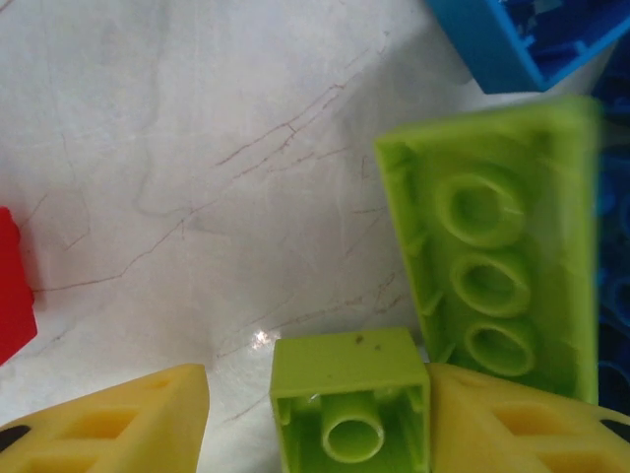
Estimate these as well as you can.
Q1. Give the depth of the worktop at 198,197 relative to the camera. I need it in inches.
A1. ~3.4 inches

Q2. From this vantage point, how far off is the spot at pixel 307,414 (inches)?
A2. ~3.5 inches

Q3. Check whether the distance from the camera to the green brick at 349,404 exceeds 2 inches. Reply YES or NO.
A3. YES

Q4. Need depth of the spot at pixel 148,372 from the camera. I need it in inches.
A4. ~4.0 inches

